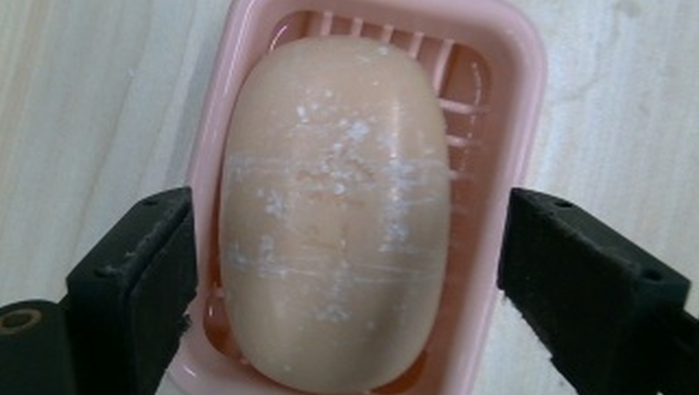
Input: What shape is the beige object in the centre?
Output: A rounded oblong
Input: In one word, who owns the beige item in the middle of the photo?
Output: Unknown
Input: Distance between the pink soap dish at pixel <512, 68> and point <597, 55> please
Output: 52mm
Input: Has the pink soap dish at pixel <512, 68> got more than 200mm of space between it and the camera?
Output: no
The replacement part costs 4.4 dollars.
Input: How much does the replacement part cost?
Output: The replacement part costs 4.4 dollars.
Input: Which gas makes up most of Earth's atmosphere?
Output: Nitrogen
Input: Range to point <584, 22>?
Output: 160mm
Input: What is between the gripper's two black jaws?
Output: A pink dish with a bar of soap
